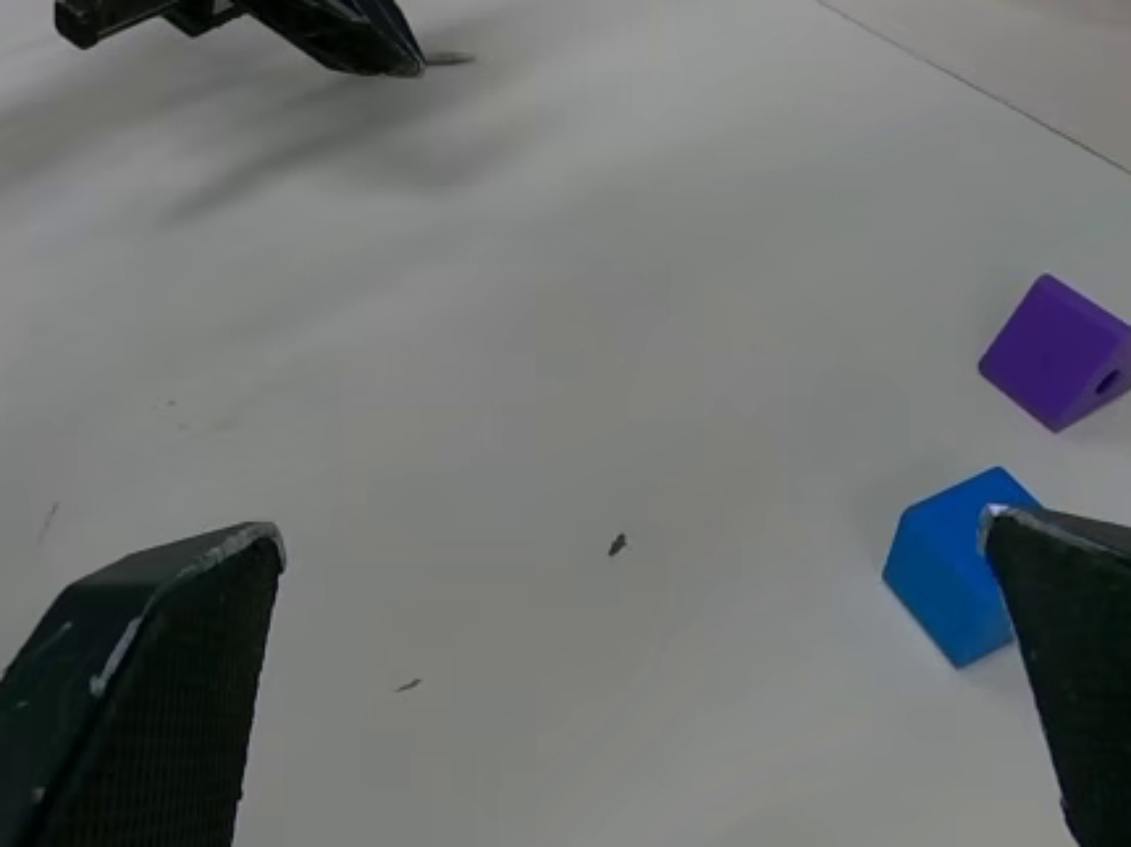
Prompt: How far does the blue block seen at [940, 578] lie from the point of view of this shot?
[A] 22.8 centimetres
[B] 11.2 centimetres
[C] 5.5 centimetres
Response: A

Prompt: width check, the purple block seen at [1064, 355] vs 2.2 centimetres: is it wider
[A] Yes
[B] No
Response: A

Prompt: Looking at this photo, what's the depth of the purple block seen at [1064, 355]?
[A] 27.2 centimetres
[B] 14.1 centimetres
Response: A

